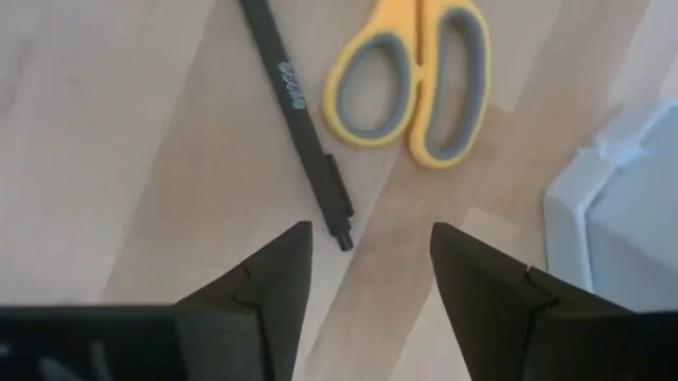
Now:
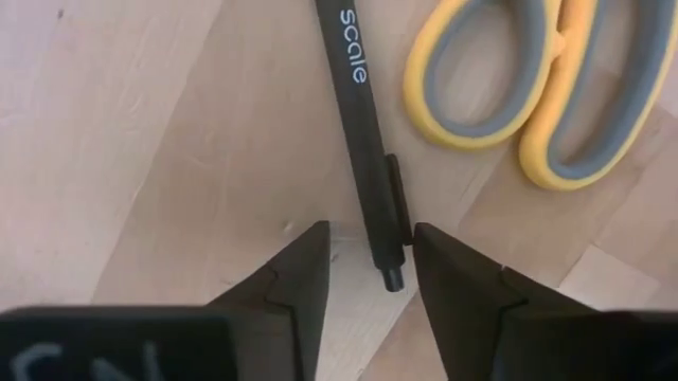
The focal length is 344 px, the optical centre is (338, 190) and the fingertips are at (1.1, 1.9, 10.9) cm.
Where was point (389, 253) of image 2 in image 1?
[339, 224]
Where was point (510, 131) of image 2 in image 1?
[397, 132]
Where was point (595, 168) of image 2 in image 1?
[460, 151]
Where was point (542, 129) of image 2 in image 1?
[420, 129]
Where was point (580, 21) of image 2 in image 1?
[430, 58]
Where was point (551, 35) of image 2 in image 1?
[413, 68]
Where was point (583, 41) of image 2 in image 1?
[435, 69]
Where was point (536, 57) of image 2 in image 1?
[406, 83]
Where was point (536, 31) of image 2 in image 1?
[403, 66]
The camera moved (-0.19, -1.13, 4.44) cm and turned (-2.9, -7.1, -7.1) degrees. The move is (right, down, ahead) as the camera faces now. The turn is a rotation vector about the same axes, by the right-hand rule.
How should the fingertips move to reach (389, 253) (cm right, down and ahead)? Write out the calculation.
Same point in image 1: (339, 224)
Lens distortion: small
Without the rotation = (339, 224) rotated by (2.9, 7.1, 7.1) degrees = (379, 209)
Disparity in y = 209 - 253 = -44 px
Pixels from centre = 209 - 190 = 19 px
Depth = (focal length * move down - pixels from centre * move ahead) / disparity = (344 * (-1.13) - 19 * 4.44) / (-44) = (-388.72 - 84.36) / (-44) = -473.08 / (-44) = 10.8 cm
Right of the camera = (x - centre x) * depth / focal length = (389 - 338) * 10.8 / 344 = 1.6 cm
Down from the camera = (y - centre y) * depth / focal length = (253 - 190) * 10.8 / 344 = 2.0 cm
Offset = (right, down, depth) - fingertips = (1.6, 2.0, 10.8) - (1.1, 1.9, 10.9) = (0.5, 0.1, -0.1) cm
Between the fingers? yes
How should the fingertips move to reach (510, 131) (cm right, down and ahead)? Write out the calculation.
Same point in image 1: (397, 132)
Lens distortion: small
Without the rotation = (397, 132) rotated by (2.9, 7.1, 7.1) degrees = (451, 123)
Disparity in x = 451 - 510 = -59 px
Pixels from centre = 451 - 338 = 113 px
Depth = (focal length * move right - pixels from centre * move ahead) / disparity = (344 * (-0.19) - 113 * 4.44) / (-59) = (-65.36 - 501.72) / (-59) = -567.08 / (-59) = 9.6 cm
Right of the camera = (x - centre x) * depth / focal length = (510 - 338) * 9.6 / 344 = 4.8 cm
Down from the camera = (y - centre y) * depth / focal length = (131 - 190) * 9.6 / 344 = -1.6 cm
Offset = (right, down, depth) - fingertips = (4.8, -1.6, 9.6) - (1.1, 1.9, 10.9) = (3.7, -3.5, -1.3) cm
Between the fingers? no
